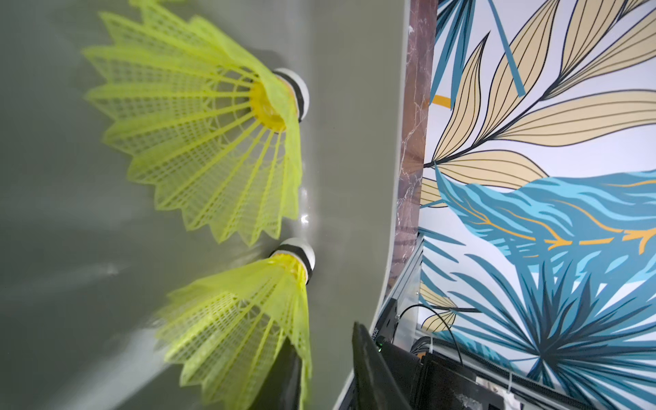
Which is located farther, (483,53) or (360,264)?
(483,53)

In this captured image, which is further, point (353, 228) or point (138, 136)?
point (353, 228)

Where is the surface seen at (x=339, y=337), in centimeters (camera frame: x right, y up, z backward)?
(0.7, -7.2, -13.3)

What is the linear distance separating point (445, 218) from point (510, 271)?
0.159 metres

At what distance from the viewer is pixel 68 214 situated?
0.069 metres

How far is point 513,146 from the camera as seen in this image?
41.8 centimetres

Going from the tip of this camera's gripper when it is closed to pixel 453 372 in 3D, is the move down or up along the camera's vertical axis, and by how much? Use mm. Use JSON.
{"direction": "down", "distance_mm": 127}

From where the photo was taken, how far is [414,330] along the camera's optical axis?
2.104ft

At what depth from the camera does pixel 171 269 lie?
0.314ft

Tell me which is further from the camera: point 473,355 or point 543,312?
point 473,355

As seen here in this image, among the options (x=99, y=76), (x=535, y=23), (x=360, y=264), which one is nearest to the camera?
(x=99, y=76)

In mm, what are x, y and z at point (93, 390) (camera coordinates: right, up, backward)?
(-82, -61, -81)

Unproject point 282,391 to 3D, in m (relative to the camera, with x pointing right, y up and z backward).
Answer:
(-0.012, -0.048, -0.062)

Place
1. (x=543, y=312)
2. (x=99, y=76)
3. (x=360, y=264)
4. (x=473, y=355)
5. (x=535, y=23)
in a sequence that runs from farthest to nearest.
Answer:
(x=473, y=355) → (x=543, y=312) → (x=535, y=23) → (x=360, y=264) → (x=99, y=76)

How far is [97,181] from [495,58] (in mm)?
539

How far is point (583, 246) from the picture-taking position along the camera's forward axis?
40.3 centimetres

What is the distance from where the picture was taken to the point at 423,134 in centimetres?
41.8

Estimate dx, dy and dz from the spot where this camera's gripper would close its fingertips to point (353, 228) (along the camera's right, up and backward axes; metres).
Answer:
(0.017, 0.036, -0.056)

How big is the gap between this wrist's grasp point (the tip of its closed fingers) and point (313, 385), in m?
0.042

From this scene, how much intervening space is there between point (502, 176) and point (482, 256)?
6.75 inches

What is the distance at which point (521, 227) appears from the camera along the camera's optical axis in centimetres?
44.7

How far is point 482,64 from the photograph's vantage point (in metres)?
0.409

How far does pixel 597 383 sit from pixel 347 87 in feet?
2.392

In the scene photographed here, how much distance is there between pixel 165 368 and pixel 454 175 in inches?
20.96

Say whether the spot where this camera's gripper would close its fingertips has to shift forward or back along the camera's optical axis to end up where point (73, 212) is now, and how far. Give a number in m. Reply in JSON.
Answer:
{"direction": "back", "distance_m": 0.025}

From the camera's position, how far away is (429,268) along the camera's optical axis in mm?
590

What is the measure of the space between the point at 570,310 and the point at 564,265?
0.090m
